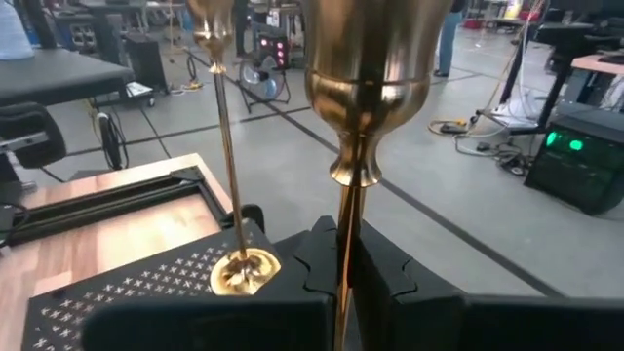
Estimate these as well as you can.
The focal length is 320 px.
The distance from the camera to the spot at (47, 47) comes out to 111.4 centimetres.
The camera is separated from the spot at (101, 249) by 50.6 centimetres.
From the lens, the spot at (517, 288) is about 152.0 centimetres away.
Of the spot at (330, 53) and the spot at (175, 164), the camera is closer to the spot at (330, 53).
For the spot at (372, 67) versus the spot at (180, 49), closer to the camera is the spot at (372, 67).
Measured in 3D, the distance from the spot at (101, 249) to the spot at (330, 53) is 57.0 centimetres.
